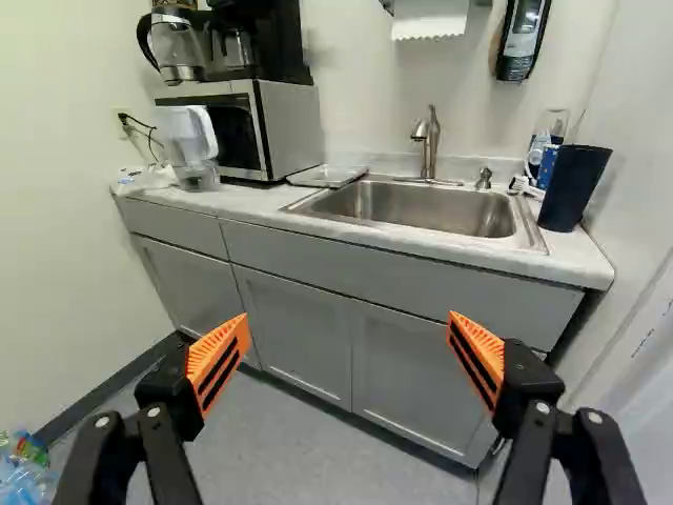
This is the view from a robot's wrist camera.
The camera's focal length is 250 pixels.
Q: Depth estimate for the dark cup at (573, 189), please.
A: ~48.4 cm
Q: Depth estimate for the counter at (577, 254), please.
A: ~45.7 cm
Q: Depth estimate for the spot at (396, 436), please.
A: ~91.3 cm
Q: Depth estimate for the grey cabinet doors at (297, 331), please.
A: ~82.8 cm
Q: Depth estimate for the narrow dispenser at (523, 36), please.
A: ~64.2 cm
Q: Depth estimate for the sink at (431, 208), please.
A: ~88.5 cm
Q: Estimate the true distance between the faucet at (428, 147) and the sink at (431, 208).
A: ~20.1 cm
